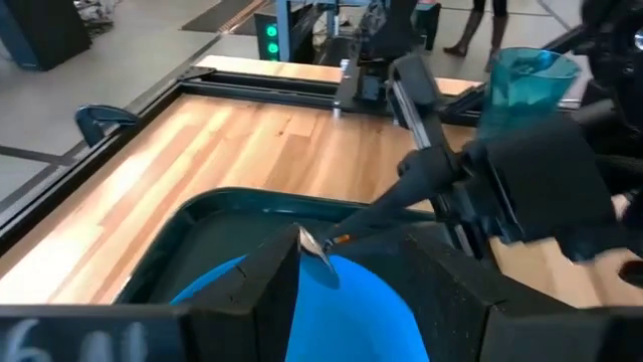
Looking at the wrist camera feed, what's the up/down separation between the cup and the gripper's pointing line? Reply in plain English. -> Go 4.8 cm up.
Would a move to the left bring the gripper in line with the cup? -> Nope.
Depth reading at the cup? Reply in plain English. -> Close to 35.8 cm.
